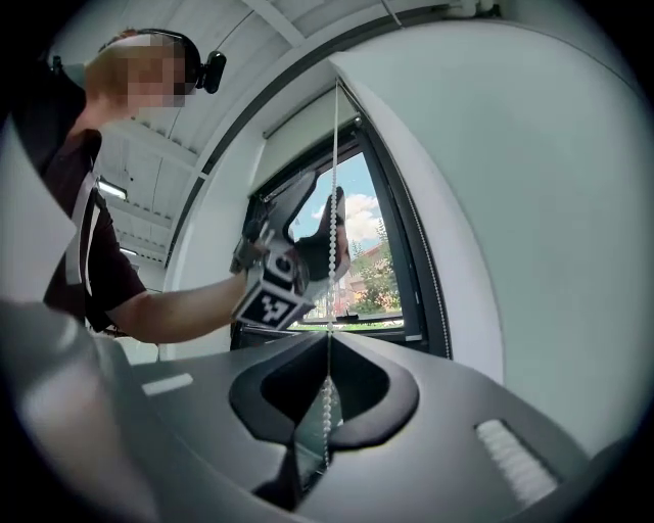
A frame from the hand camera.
Let me know the depth of the roller blind @ (306, 137). Give it in cm. Tell me briefly. -> Roughly 65.9 centimeters from the viewpoint.
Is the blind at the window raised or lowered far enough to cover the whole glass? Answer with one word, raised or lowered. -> raised
Which has more distance from the camera: the spot at (339, 223) or the spot at (299, 132)? Tell me briefly. -> Farther: the spot at (299, 132)
Would you say the spot at (272, 234) or the spot at (228, 183) is farther from the camera? Answer in a sentence. -> The spot at (228, 183) lies farther out.
What is the distance between the camera and the spot at (241, 153) (cm)? Tell me briefly. -> Depth: 80.5 centimeters.
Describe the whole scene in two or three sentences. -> A person in a dark short-sleeved shirt, wearing a strap with a device on their head, stands by a dark-framed window in a room with white walls and ceiling. A beaded chain hangs down in front of the camera to the dark gripper, and the person holds up another gripper-like device with a black-and-white marker on it. Through the window there is blue sky with clouds and some greenery.
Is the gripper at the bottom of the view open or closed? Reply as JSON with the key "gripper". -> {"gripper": "closed"}
